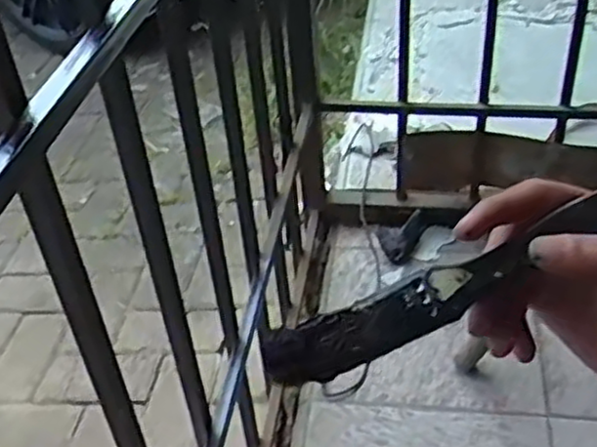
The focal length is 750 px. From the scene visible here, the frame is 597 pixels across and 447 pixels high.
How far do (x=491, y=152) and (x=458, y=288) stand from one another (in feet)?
2.817

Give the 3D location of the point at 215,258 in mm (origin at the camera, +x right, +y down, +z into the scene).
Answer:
(-77, 32, 700)

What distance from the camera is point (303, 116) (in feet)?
3.603

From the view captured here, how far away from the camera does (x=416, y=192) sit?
118.7 cm

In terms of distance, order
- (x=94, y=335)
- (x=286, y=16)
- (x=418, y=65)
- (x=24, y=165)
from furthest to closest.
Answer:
(x=418, y=65) > (x=286, y=16) > (x=94, y=335) > (x=24, y=165)

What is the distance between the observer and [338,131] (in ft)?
5.405

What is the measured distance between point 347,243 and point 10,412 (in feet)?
1.999

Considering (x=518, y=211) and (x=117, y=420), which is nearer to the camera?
(x=518, y=211)

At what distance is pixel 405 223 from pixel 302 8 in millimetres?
384

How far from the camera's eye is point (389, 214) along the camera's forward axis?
1.202m

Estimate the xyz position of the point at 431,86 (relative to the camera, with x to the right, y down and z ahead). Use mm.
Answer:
(257, -266, 1449)

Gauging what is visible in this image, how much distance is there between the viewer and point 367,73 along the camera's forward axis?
5.075 ft

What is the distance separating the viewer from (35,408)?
4.056 ft

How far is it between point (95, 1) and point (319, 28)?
1.477m

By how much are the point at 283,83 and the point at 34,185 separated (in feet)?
2.020

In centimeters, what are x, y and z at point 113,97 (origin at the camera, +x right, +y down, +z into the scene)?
(-11.4, -7.8, 46.8)

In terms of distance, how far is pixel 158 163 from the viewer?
1377 mm

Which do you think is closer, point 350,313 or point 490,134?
point 350,313

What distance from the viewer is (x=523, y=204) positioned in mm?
312

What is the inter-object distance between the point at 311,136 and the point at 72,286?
74.5cm

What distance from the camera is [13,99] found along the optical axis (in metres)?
0.348

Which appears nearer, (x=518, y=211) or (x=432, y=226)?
(x=518, y=211)

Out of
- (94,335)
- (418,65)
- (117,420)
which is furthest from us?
(418,65)
